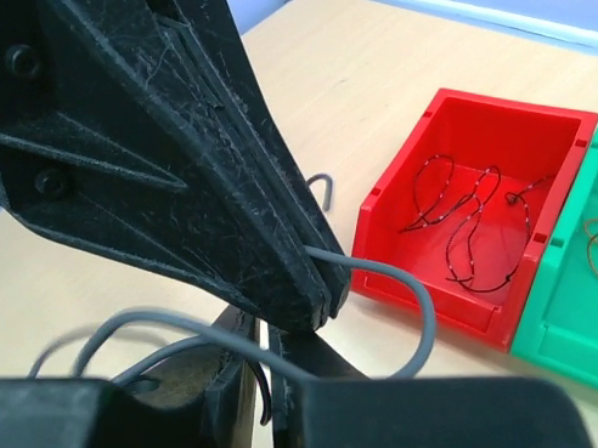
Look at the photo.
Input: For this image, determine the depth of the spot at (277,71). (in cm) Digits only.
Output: 62.2
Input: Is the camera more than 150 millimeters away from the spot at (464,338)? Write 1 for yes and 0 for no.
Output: 1
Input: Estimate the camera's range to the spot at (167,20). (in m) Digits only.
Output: 0.089
